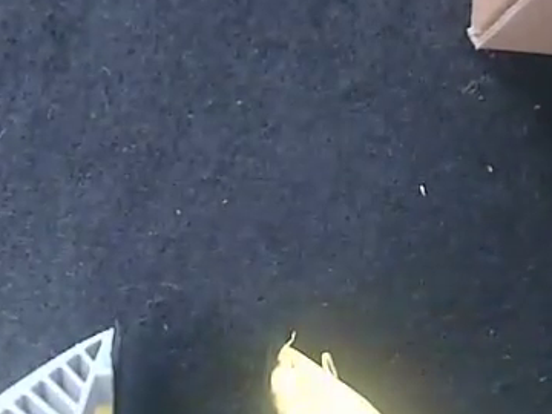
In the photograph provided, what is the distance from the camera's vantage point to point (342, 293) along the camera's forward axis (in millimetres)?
139

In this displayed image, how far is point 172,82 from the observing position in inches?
5.55

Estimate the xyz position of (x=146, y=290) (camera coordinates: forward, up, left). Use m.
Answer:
(0.135, -0.016, 0.025)

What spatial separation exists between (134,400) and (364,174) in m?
0.06

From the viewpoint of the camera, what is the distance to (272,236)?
0.14m

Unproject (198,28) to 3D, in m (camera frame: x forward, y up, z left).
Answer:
(0.143, 0.036, 0.016)

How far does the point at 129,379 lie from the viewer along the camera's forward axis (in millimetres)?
133

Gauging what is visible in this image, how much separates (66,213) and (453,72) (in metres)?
0.08

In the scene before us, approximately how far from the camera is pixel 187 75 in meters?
0.14

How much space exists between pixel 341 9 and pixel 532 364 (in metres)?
0.08

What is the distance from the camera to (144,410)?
0.13 m

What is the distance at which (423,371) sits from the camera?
139 millimetres

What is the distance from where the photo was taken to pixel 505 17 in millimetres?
133

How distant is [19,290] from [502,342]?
95 millimetres

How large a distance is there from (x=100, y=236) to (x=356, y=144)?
0.179 ft

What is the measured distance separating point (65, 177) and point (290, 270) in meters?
0.05

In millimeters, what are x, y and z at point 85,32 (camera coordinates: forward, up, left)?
(141, 36, 39)

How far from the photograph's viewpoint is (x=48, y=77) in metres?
0.14
